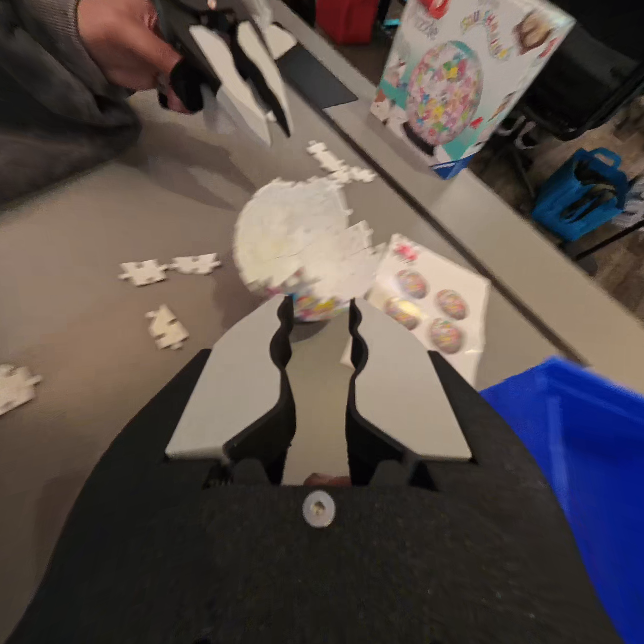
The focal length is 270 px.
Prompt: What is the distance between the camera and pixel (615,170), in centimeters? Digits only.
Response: 155

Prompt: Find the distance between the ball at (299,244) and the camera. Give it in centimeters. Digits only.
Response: 25

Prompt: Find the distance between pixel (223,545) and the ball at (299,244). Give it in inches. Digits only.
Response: 9

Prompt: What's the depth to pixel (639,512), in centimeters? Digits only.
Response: 27

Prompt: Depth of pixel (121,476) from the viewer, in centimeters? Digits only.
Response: 6

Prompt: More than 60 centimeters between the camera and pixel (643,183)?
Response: Yes.

